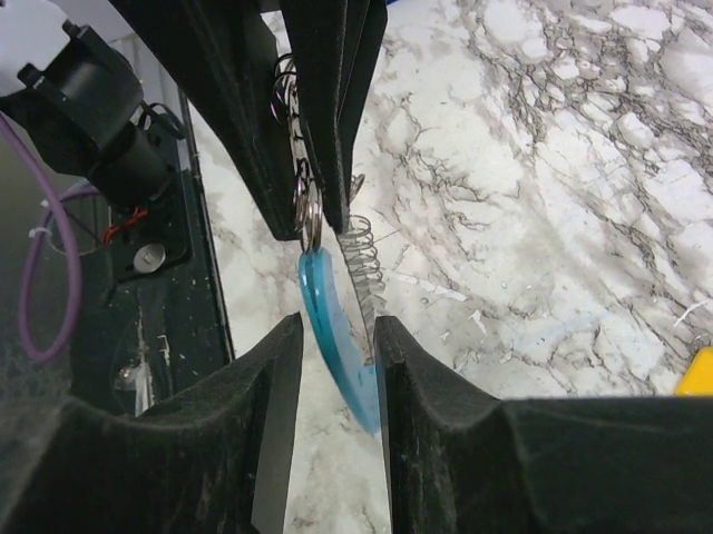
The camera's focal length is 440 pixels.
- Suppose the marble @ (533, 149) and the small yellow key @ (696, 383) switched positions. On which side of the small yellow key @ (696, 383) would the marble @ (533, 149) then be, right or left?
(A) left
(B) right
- B
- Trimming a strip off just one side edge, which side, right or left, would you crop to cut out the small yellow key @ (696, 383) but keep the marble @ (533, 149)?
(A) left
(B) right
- B
